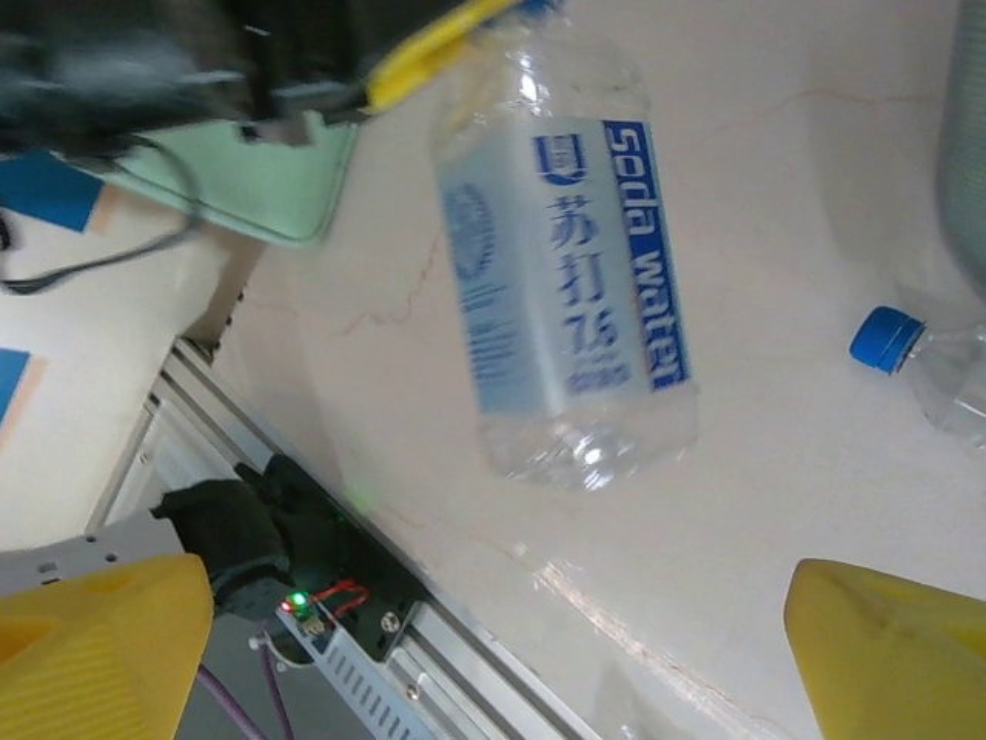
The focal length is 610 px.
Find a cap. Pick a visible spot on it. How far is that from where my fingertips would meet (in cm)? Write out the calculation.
Where the fingertips would meet: at (498, 586), depth ≈ 9.4 cm
Cap: at (882, 346), depth ≈ 29.4 cm
Forward = object depth − fingertip depth = 29.4 − 9.4 = 20.0 cm
Right of the fingertips ≈ 19.0 cm
Down from the fingertips ≈ -4.5 cm
Distance = √(forward² + right² + down²) = √(20.0² + 19.0² + (-4.5)²) = 28.0 cm
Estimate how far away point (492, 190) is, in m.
0.160
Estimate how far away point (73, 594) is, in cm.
7.6
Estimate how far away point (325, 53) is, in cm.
14.8
